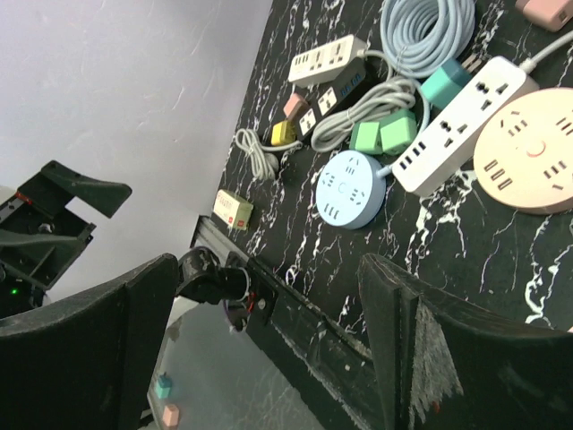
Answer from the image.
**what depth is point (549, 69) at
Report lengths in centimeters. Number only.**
34

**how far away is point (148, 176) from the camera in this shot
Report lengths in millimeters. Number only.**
824

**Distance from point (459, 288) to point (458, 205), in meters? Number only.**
0.09

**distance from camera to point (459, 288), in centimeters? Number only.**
37

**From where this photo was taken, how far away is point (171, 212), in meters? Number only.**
0.88

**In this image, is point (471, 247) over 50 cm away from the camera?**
no

